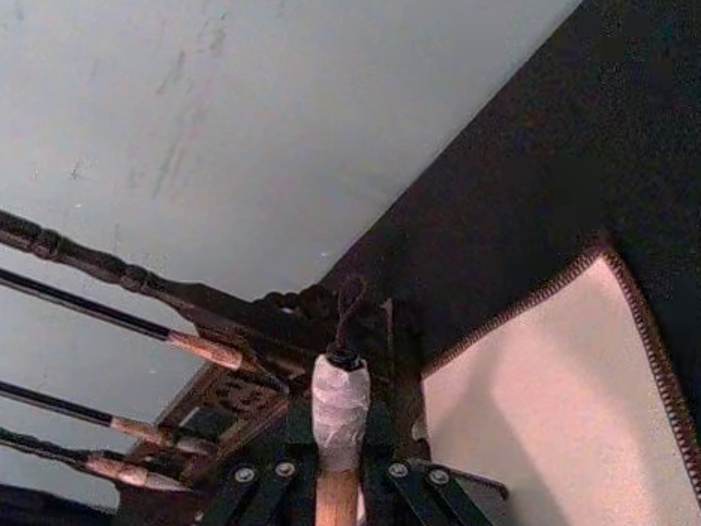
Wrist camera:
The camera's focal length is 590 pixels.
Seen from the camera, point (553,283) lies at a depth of 265 millimetres.
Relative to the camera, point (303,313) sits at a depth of 309 millimetres.
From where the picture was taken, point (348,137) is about 405 millimetres away.
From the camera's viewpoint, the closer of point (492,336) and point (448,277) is point (492,336).
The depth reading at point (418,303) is 364 millimetres.
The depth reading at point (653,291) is 223 millimetres.
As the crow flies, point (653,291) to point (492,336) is 83 millimetres.
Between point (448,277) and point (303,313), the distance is 91 millimetres.
